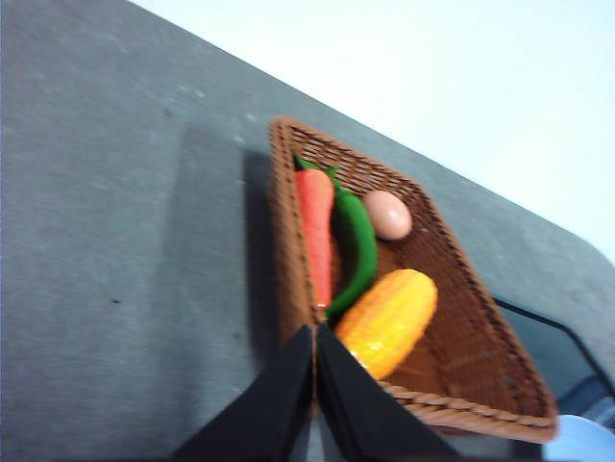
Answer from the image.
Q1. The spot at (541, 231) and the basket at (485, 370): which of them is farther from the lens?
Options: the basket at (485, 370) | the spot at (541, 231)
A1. the spot at (541, 231)

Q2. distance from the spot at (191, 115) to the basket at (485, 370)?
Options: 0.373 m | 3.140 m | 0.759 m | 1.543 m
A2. 0.373 m

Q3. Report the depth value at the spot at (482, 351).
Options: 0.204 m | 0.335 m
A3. 0.335 m

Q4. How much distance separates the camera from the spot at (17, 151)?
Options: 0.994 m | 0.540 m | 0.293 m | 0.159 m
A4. 0.293 m

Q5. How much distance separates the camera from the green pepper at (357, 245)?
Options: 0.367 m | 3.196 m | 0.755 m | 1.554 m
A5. 0.367 m

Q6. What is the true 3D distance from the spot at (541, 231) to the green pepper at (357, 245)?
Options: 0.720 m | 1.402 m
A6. 0.720 m

